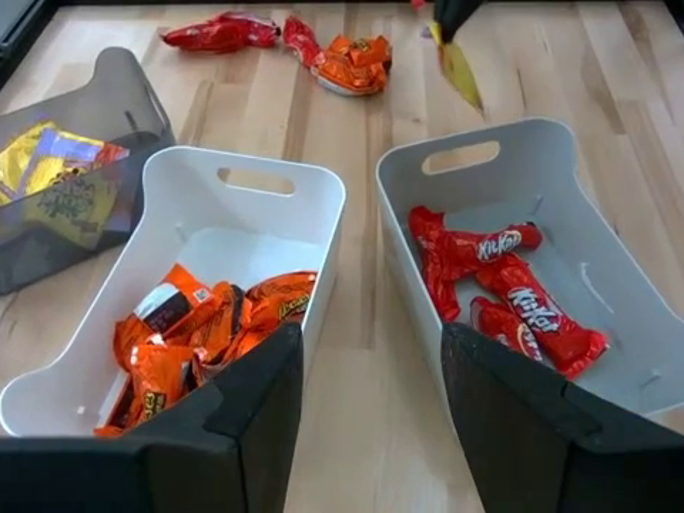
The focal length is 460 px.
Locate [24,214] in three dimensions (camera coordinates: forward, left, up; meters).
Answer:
(0.296, 0.209, 0.028)

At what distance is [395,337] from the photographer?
31.6cm

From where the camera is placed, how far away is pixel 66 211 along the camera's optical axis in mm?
313

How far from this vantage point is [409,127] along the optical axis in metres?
0.429

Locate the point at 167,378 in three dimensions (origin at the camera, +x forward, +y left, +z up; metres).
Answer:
(0.261, 0.100, -0.070)

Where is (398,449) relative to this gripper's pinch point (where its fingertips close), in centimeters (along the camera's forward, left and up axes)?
(16.7, -2.6, -9.6)

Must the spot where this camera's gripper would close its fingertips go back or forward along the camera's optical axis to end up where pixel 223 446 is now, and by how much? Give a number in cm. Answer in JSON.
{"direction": "back", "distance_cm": 5.6}

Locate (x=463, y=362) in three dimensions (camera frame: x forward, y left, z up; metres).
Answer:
(0.091, -0.024, -0.021)

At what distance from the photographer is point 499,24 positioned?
1.690 ft

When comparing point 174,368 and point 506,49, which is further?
point 506,49

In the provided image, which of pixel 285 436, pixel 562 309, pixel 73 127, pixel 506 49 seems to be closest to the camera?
pixel 285 436

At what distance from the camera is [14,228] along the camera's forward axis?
30.0cm

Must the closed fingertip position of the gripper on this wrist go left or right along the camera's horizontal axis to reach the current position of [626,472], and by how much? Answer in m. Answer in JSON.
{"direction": "right", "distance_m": 0.023}

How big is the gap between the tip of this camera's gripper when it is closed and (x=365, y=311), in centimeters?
21.9

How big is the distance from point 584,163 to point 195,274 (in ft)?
1.103

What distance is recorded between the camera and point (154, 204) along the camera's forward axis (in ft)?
1.027

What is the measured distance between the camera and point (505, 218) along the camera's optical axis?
361 mm

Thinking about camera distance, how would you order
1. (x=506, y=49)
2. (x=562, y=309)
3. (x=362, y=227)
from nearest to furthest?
(x=562, y=309) < (x=362, y=227) < (x=506, y=49)

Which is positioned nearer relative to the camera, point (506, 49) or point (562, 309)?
point (562, 309)

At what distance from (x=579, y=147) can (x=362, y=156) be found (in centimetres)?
19.1

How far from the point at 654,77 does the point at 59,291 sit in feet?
1.879

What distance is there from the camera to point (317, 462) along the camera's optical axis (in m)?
0.274

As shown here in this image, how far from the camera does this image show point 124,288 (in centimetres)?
29.6

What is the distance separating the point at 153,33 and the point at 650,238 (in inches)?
21.33

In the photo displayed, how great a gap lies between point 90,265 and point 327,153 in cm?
21.6

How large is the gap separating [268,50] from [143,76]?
17.9cm

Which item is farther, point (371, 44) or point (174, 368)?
point (371, 44)
